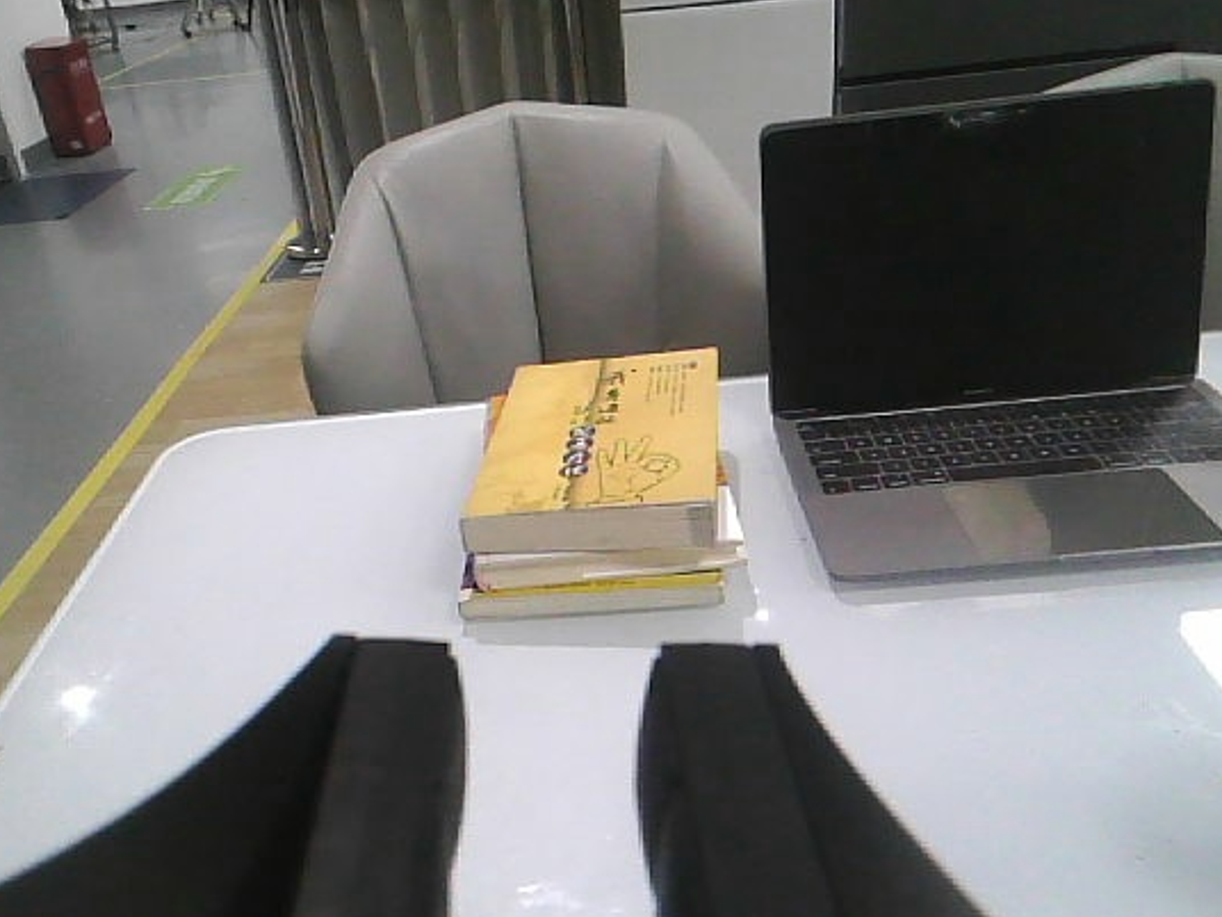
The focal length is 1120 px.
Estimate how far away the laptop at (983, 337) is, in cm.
77.2
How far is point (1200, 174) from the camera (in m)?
0.76
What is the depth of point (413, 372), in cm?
112.8
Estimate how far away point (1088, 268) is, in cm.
78.0
